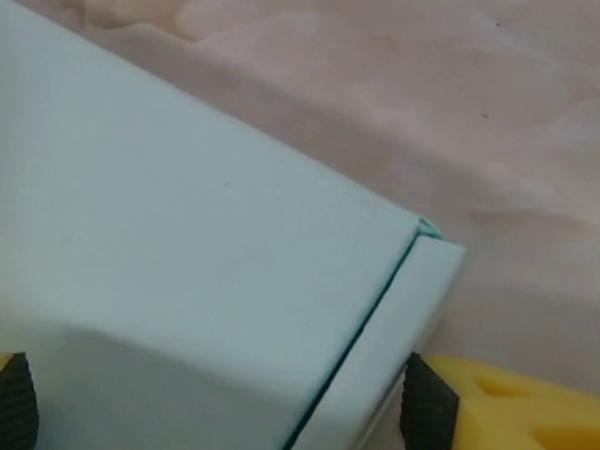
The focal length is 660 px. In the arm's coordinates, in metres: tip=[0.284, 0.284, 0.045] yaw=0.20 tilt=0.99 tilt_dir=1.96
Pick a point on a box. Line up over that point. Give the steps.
Box: pixel (219, 304)
Where the gripper would land: (231, 393)
Gap right in the picture ≈ -0.002 m
Gap up in the picture ≈ 0.013 m
Picture right, in the arm's axes = (cos(yaw), sin(yaw)) = (cos(0.20), sin(0.20)) = (0.980, 0.199)
Picture up, in the arm's axes = (-sin(yaw), cos(yaw)) = (-0.199, 0.980)
Move = gap right × picture right + gap up × picture up = -0.002 × (0.980, 0.199) + 0.013 × (-0.199, 0.980) = (-0.005, 0.012) m
New position = tip + move = (0.284, 0.284) + (-0.005, 0.012) = (0.279, 0.296) m
Length of the move = √((-0.005)² + 0.012²) = 0.013 m
Lined up to begin with (within 0.02 m)? 0.013 < 0.02, so yes
